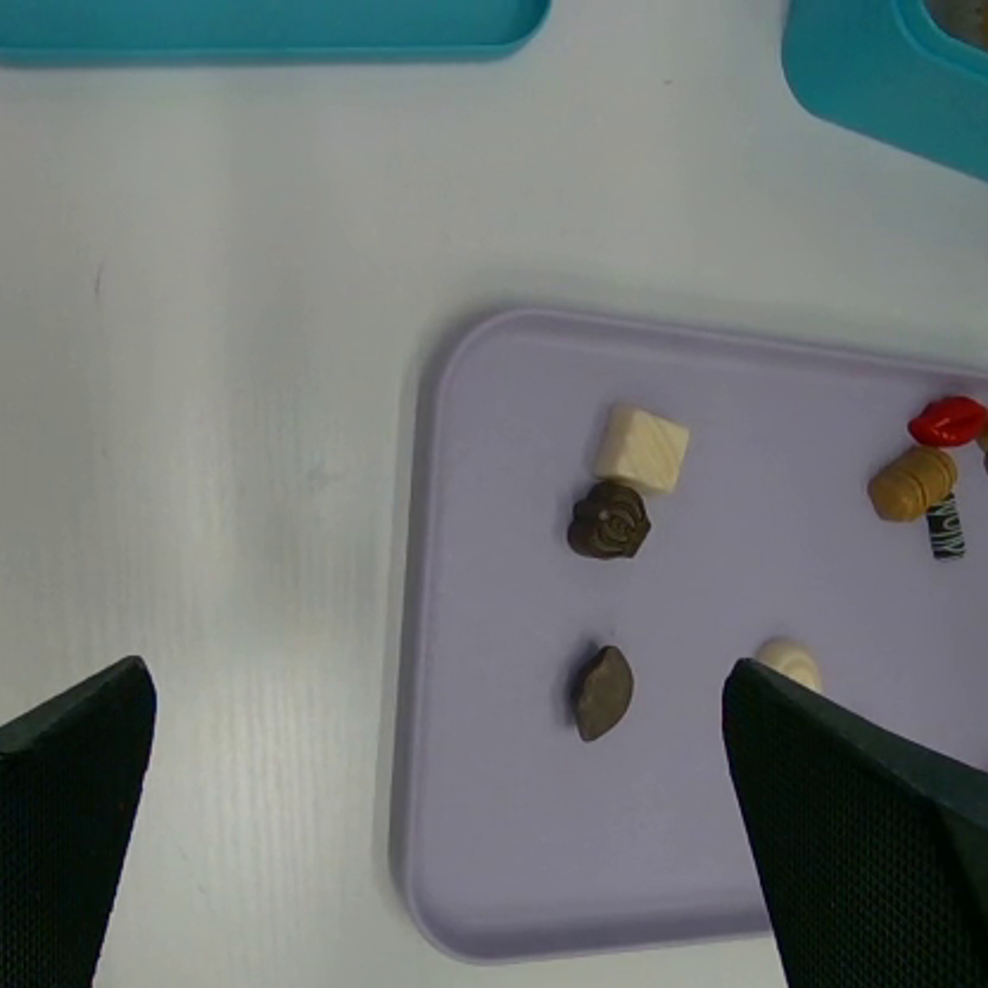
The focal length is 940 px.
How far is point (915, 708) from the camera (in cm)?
37.6
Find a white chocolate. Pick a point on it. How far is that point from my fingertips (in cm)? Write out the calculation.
Where the fingertips would meet: at (437, 689), depth ~ 14.9 cm
White chocolate: at (642, 450), depth ~ 31.1 cm
Forward = object depth - fingertip depth = 31.1 - 14.9 = 16.2 cm
Right of the fingertips ~ 6.5 cm
Down from the fingertips ~ -6.0 cm
Total distance = sqrt(forward**2 + right**2 + down**2) = sqrt(16.2**2 + 6.5**2 + (-6.0)**2) = 18.5 cm
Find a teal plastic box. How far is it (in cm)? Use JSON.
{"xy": [870, 65], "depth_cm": 30.5}
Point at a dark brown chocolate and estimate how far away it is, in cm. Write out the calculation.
Position in the image: (611, 523)
Edge pixels: (572, 512), (646, 530)
Span in the image = sqrt((646 - 572)**2 + (530 - 512)**2) = 76 px
Real span ~ 2.5 cm
Depth = focal length * real span / span in the image = 940 * 2.5 / 76 = 30.9 cm
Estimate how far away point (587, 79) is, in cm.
31.1
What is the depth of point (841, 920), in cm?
10.7
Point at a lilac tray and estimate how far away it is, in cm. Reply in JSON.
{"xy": [542, 844], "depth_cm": 32.9}
